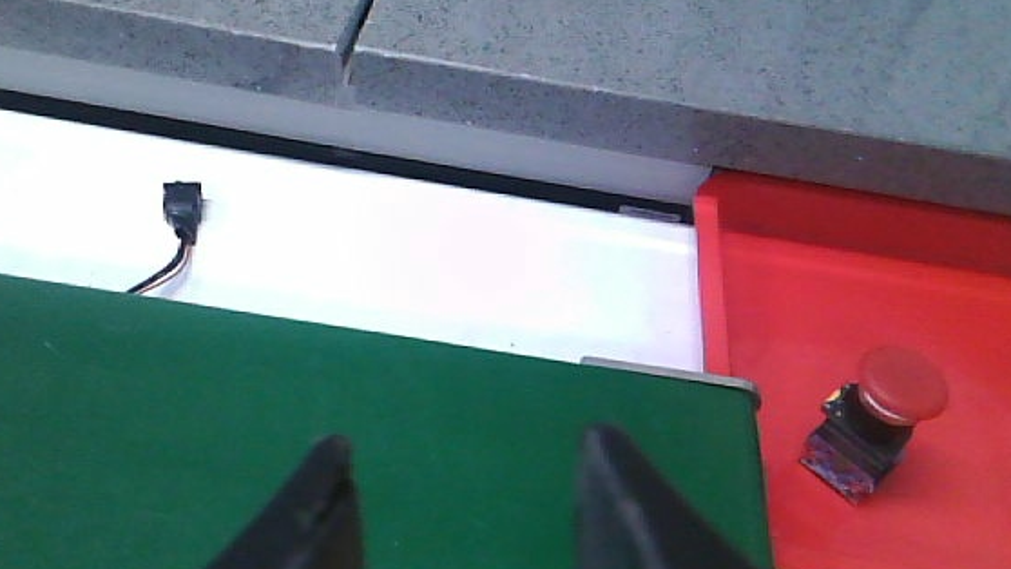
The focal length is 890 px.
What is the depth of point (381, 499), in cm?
33.9
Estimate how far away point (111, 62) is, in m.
0.52
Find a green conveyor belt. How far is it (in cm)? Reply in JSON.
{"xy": [87, 439], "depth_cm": 34.5}
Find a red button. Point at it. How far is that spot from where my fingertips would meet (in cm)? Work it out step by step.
Where the fingertips would meet: at (484, 499), depth ≈ 11.7 cm
Red button: at (905, 392), depth ≈ 38.5 cm
Ahead = object depth - fingertip depth = 38.5 - 11.7 = 26.8 cm
Right of the fingertips ≈ 18.7 cm
Down from the fingertips ≈ 2.7 cm
Distance = sqrt(ahead^2 + right^2 + down^2) = sqrt(26.8^2 + 18.7^2 + 2.7^2) = 32.8 cm
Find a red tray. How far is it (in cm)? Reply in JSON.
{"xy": [819, 274], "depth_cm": 53.5}
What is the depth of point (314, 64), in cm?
49.7
